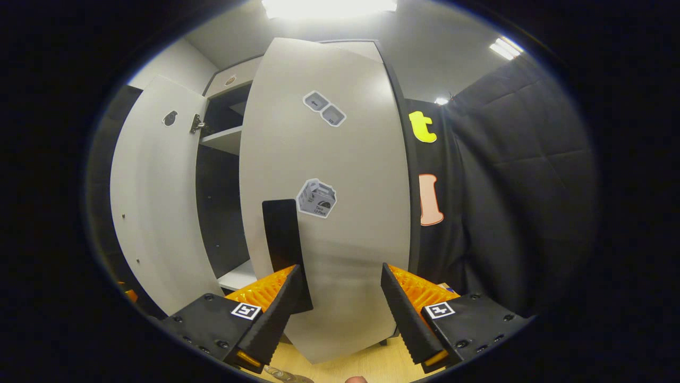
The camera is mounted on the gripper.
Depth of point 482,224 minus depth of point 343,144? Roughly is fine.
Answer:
Roughly 43 centimetres.
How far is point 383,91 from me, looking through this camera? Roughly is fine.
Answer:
Roughly 27 centimetres.
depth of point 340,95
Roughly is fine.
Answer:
Roughly 26 centimetres.
